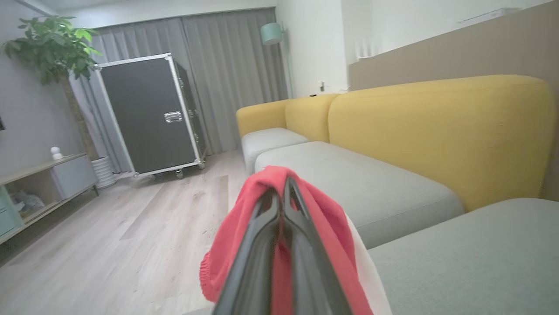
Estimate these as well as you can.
Prompt: The black wheeled case at 144,118 less wide than 0.3 m?
Response: no

Prompt: In the real world, how long is the black wheeled case at 144,118? Tell me briefly.
Response: From one end to the other, the black wheeled case at 144,118 is roughly 1.15 m.

